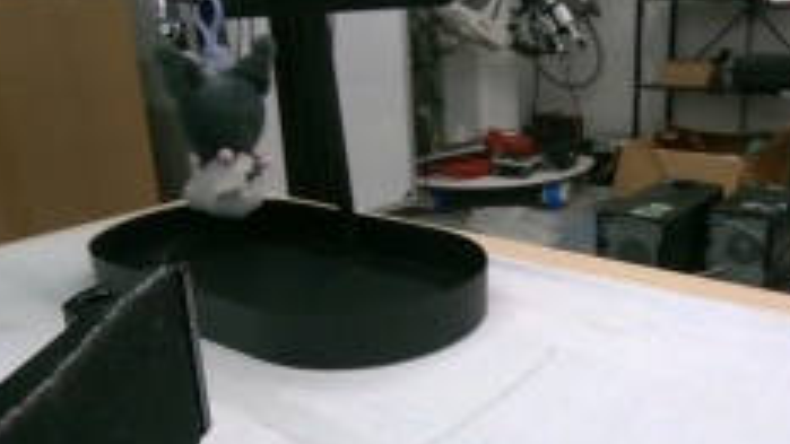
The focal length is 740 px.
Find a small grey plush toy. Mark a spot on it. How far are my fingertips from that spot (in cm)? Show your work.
Where the fingertips would meet: pixel (532, 303), depth ≈ 11.2 cm
Small grey plush toy: pixel (218, 96), depth ≈ 51.4 cm
Ahead = object depth - fingertip depth = 51.4 - 11.2 = 40.2 cm
Right of the fingertips ≈ -18.7 cm
Down from the fingertips ≈ -12.1 cm
Distance = √(ahead² + right² + down²) = √(40.2² + (-18.7)² + (-12.1)²) = 46.0 cm
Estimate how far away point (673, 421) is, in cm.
31.7
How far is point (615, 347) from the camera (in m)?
0.387
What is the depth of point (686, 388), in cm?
34.4
